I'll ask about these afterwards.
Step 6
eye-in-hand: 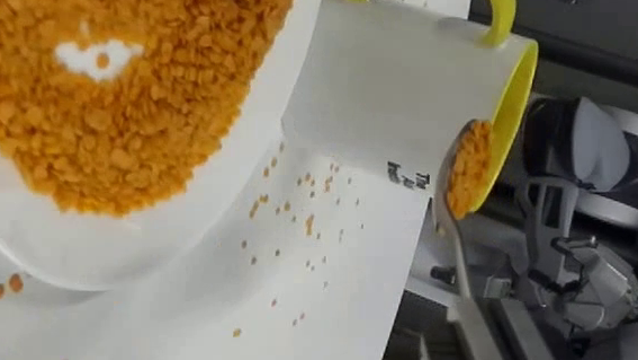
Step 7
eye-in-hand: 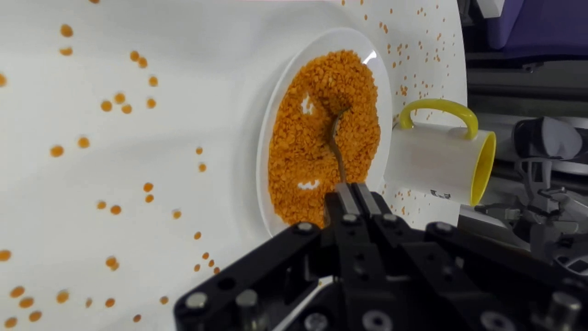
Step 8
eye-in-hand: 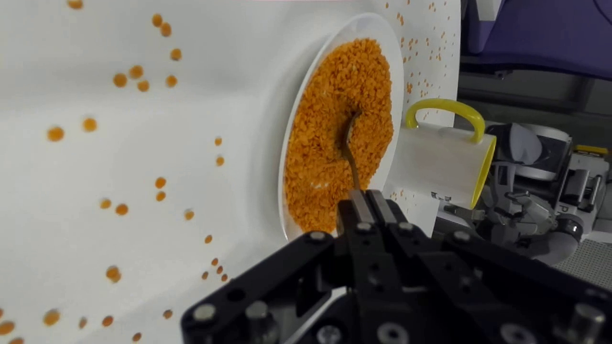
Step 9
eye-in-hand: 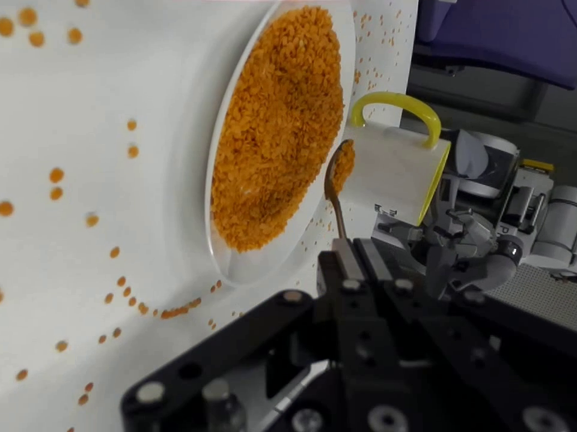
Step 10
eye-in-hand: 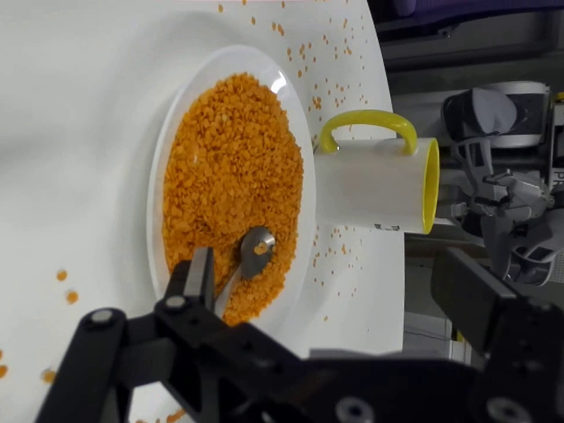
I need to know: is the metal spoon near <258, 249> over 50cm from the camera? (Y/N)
N
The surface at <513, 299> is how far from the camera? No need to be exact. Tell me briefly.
Somewhere near 12cm.
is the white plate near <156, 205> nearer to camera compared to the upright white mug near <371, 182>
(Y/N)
Y
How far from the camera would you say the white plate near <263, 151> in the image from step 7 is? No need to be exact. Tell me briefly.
It's 20cm away.
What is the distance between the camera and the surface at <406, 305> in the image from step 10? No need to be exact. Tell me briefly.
Roughly 225cm from the viewpoint.
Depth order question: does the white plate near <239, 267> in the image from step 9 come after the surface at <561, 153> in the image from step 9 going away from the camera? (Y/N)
N
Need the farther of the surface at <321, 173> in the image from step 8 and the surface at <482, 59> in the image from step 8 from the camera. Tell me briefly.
The more distant is the surface at <482, 59> in the image from step 8.
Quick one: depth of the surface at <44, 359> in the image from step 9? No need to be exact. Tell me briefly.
The surface at <44, 359> in the image from step 9 sits about 15cm away.
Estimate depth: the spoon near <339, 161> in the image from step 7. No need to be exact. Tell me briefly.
26cm from the camera.
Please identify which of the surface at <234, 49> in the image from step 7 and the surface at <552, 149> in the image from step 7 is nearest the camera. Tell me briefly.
The surface at <234, 49> in the image from step 7, by the look of it.
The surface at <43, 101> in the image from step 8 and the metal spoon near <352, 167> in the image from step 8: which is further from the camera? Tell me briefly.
The metal spoon near <352, 167> in the image from step 8 sits farther back.
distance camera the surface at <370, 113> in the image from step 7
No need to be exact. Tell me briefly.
Its depth is about 27cm.
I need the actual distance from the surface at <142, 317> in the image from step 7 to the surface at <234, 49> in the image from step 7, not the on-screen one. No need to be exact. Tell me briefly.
I'd say 16cm.
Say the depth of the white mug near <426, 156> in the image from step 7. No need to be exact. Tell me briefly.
It's roughly 33cm from the lens.
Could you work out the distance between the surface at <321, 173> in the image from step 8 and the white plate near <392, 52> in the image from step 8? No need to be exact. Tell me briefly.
12cm or so.
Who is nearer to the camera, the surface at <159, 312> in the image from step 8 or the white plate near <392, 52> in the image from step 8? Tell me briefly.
That would be the surface at <159, 312> in the image from step 8.
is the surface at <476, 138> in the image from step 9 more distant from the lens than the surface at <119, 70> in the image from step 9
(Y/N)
Y
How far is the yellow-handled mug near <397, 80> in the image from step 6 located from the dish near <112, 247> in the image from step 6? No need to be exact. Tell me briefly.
Looks like 15cm.
